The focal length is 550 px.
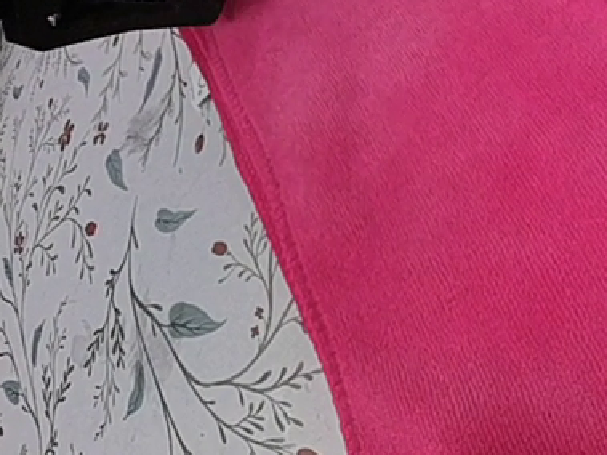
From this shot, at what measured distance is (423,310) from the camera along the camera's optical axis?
0.130m

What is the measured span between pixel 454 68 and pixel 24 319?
27.7cm

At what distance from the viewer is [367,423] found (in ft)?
0.431

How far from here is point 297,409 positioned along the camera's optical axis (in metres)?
0.163

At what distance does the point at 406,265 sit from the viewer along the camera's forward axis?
13.6 cm

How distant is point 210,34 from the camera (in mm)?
218

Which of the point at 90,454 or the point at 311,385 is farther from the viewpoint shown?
the point at 90,454

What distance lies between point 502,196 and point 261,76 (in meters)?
0.101

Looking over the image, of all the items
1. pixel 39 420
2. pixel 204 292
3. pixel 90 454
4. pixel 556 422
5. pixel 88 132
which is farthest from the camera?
pixel 88 132

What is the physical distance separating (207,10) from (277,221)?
0.275 feet

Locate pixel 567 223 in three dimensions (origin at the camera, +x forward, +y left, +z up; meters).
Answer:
(0.113, -0.059, 0.001)

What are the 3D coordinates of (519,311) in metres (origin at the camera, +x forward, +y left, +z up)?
(0.115, -0.049, -0.019)

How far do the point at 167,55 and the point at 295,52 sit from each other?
0.104 m

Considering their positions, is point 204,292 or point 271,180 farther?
point 204,292

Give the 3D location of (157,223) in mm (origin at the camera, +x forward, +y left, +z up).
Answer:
(228, 62, 2)

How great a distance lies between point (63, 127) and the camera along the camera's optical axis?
0.317 metres

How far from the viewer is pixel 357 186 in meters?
0.151

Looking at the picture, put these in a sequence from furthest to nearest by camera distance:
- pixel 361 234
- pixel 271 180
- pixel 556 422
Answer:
1. pixel 271 180
2. pixel 361 234
3. pixel 556 422

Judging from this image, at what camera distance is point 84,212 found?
0.273 metres

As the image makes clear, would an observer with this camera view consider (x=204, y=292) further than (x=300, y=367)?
Yes

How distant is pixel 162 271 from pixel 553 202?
0.156 m

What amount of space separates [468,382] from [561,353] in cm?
2.3

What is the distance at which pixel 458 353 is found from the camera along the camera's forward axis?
0.399 ft
